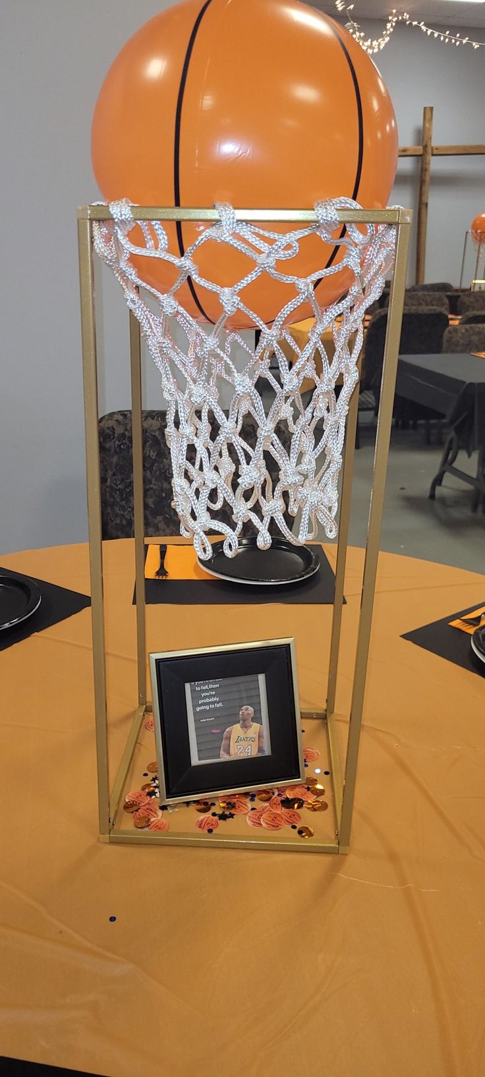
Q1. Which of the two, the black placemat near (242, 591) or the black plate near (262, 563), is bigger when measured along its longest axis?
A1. The black placemat

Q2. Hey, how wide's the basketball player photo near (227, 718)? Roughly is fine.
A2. 0.1 m

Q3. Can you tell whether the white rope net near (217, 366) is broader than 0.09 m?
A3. Yes

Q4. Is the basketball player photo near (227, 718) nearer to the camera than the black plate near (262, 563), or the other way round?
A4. The basketball player photo

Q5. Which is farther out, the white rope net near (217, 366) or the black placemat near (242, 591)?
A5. The black placemat

